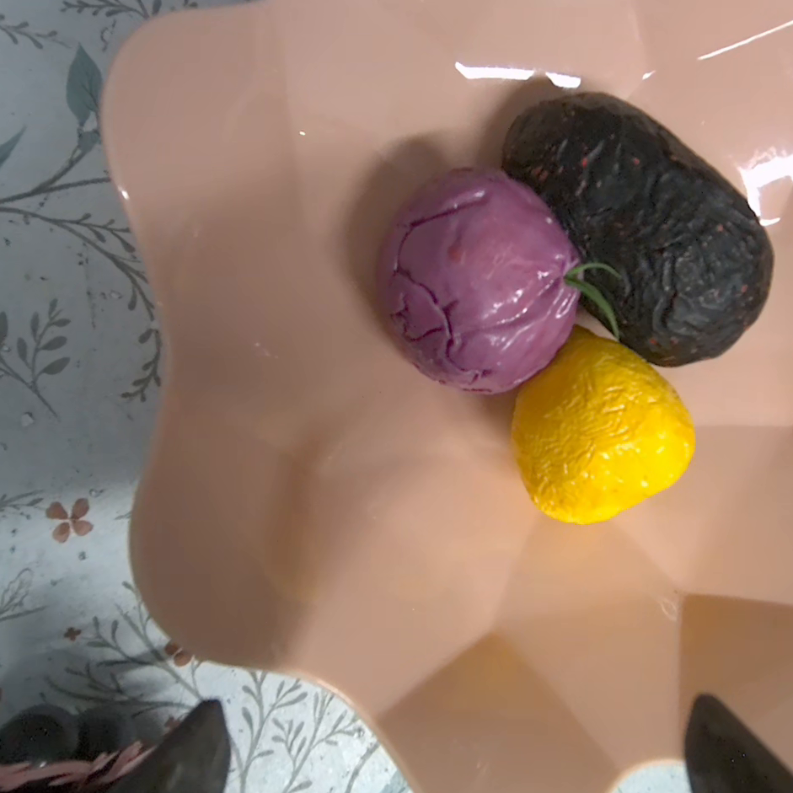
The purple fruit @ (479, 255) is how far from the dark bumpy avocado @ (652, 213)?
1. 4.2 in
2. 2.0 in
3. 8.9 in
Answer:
2
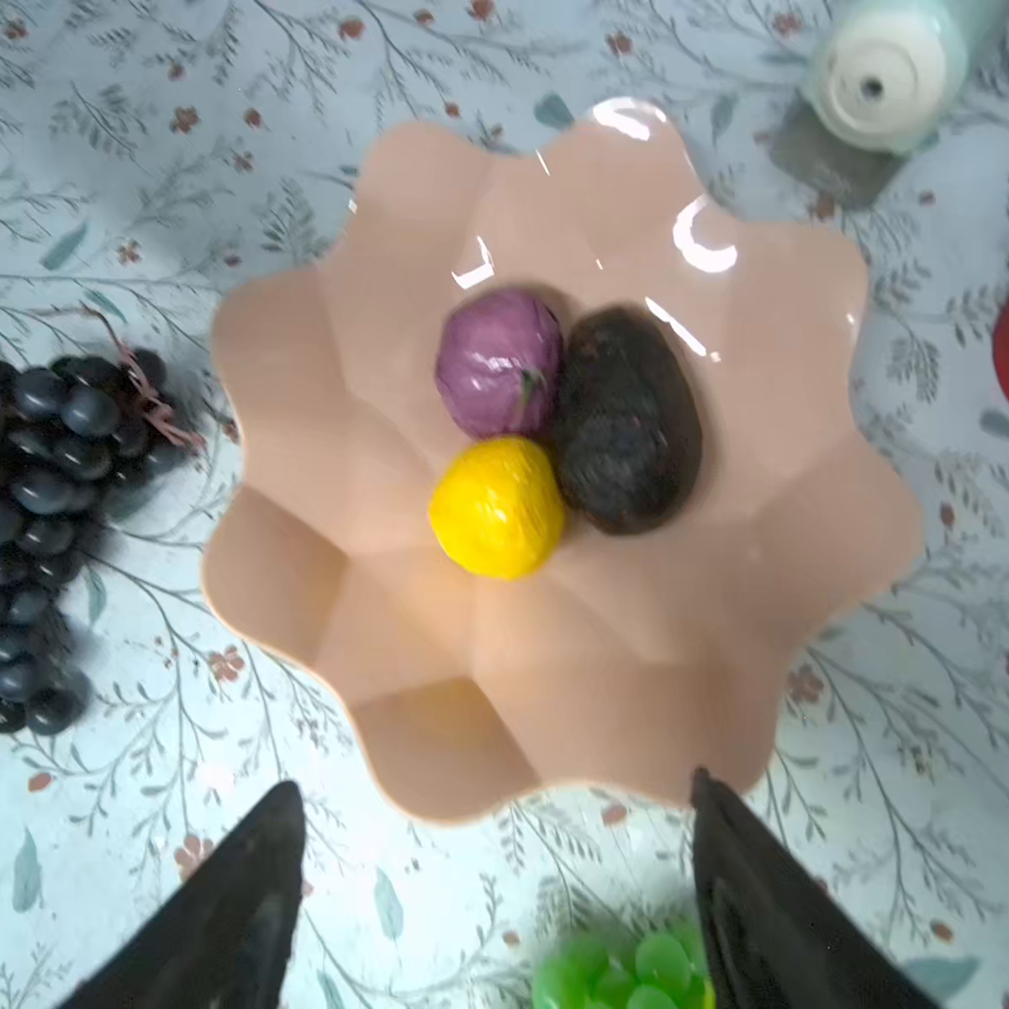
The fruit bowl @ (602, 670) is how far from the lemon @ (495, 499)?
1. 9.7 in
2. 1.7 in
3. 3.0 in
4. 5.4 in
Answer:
3
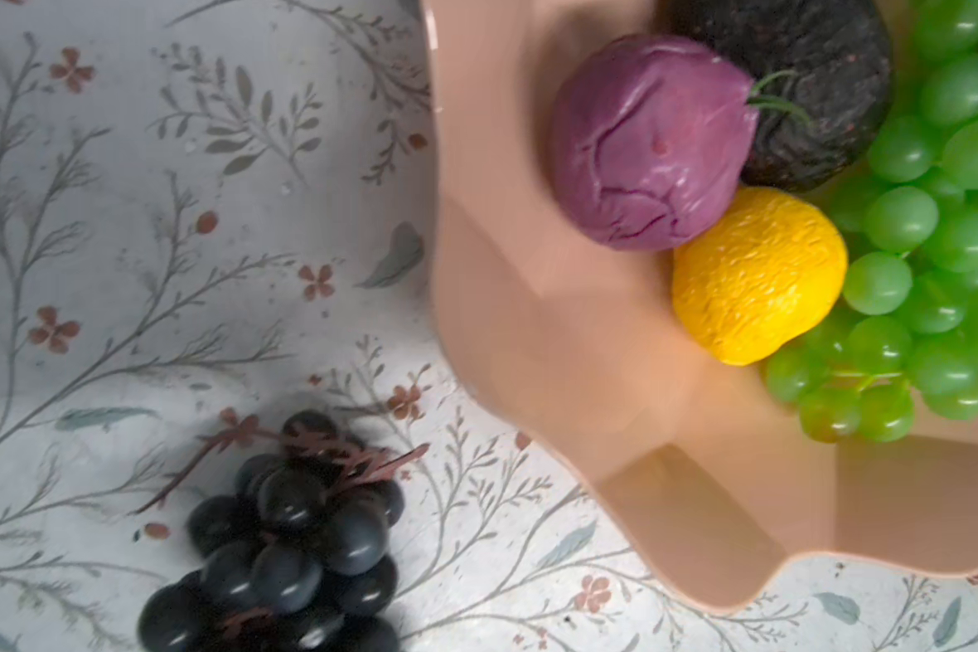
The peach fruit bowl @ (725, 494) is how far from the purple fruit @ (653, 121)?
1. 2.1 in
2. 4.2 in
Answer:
2
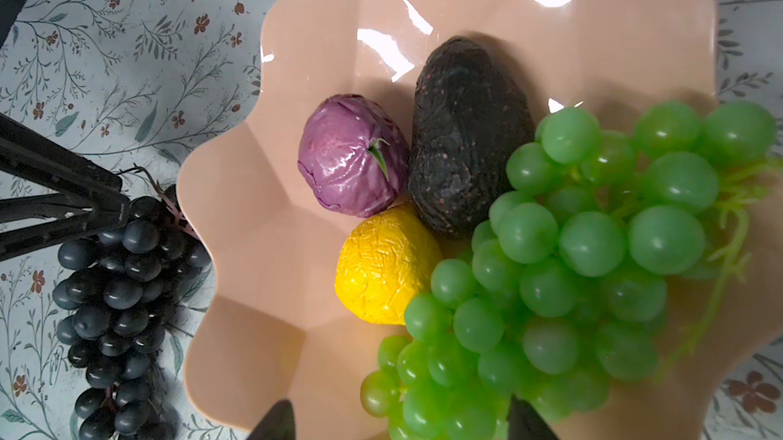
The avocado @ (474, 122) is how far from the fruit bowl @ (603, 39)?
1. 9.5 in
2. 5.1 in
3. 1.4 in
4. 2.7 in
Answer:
4
